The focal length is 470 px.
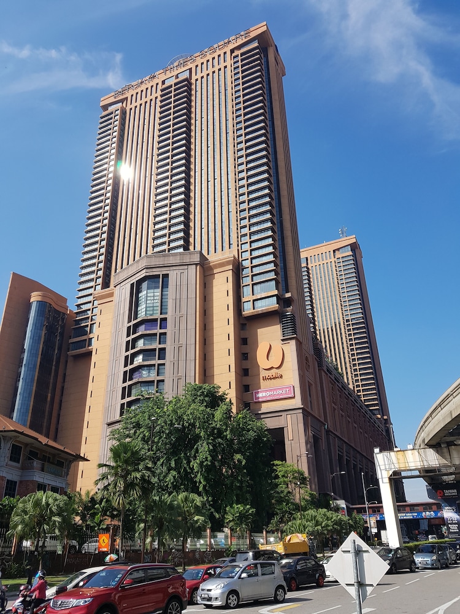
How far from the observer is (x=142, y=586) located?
14539 millimetres

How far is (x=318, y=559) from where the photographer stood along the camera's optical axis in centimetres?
4488

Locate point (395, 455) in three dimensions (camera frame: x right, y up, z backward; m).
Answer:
(15.06, -13.55, -43.12)

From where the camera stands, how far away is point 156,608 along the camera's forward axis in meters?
14.7

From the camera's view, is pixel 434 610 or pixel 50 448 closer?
pixel 434 610

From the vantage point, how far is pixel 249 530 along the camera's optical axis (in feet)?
168

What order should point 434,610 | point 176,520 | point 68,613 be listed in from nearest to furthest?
point 68,613, point 434,610, point 176,520

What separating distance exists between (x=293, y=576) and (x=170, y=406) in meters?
33.3

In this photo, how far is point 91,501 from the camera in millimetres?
48875

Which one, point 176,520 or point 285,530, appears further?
point 285,530

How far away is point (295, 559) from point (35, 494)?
17.3m

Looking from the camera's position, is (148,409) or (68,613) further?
(148,409)

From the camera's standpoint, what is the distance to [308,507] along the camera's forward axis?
65.6m

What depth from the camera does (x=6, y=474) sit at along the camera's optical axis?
4369 cm

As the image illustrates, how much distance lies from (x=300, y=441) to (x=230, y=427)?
2811cm

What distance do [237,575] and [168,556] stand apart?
21.4 m

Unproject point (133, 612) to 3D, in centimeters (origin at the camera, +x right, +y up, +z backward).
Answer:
(-285, -899, -1395)

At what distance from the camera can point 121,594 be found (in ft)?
45.5

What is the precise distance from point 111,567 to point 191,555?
97.5ft

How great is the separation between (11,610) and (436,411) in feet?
93.5

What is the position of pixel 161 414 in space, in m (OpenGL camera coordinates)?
(-7.88, -12.33, -54.53)

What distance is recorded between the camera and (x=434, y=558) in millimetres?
34781

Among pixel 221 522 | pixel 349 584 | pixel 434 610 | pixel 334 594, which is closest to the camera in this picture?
pixel 349 584
